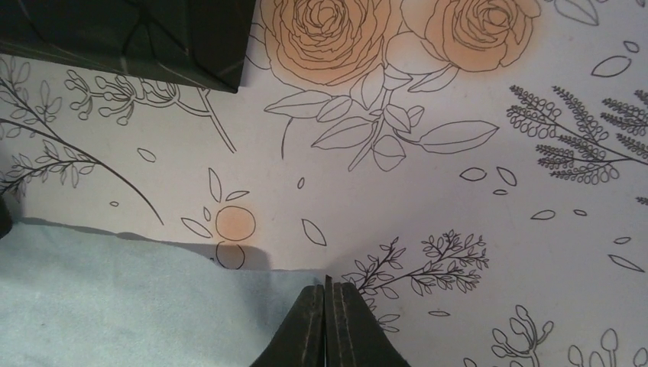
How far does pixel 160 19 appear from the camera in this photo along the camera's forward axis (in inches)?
2.53

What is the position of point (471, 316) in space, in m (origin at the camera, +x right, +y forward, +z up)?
(0.041, 0.092, -0.037)

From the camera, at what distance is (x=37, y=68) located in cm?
10.4

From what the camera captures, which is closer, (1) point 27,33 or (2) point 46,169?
(1) point 27,33

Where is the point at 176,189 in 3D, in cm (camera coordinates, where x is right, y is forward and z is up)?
(-4.6, 10.1, -0.1)

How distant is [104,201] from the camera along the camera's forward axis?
105 millimetres

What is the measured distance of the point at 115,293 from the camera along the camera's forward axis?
10.7 cm

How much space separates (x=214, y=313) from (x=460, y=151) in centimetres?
8.8

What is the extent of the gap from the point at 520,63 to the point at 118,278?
136 mm

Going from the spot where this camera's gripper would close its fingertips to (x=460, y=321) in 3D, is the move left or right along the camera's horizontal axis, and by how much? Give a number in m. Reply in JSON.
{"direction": "right", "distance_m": 0.036}

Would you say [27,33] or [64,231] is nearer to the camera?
[27,33]

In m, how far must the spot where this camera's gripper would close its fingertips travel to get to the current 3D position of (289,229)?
0.025

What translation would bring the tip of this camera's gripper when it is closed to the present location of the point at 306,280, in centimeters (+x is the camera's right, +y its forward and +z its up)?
(-0.7, 0.2, 0.6)

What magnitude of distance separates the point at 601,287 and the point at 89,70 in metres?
0.161

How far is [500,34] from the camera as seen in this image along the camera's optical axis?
8.5 cm

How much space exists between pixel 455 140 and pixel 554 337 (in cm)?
6.1

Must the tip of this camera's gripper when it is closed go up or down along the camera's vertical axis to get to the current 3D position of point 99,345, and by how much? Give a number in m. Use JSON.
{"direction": "down", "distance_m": 0.020}

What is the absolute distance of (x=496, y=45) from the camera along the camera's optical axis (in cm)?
8.5

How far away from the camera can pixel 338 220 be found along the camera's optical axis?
0.095 metres

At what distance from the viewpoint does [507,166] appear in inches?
3.44

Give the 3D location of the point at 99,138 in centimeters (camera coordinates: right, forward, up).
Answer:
(-7.2, 10.3, 1.5)

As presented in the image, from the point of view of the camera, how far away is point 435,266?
0.302 ft

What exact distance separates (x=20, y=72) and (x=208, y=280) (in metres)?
0.091
